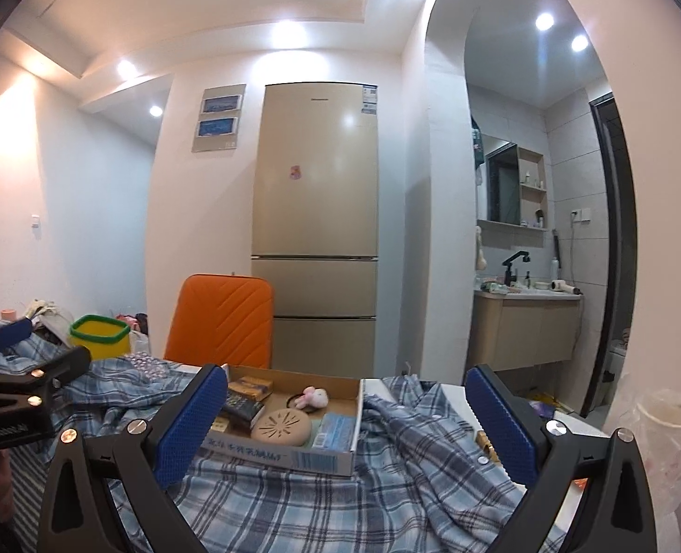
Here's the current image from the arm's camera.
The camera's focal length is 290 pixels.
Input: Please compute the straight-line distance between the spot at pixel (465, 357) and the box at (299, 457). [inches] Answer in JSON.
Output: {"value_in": 48.1}
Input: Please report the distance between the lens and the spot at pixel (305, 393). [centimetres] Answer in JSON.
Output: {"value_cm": 40.8}
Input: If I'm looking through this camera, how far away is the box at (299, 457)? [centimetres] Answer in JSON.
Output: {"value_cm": 25.9}
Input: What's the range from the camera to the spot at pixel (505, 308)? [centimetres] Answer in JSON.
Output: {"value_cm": 123.2}
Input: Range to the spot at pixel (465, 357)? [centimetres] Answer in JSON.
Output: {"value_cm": 127.2}
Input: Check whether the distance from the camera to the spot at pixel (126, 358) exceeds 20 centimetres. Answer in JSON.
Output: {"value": true}
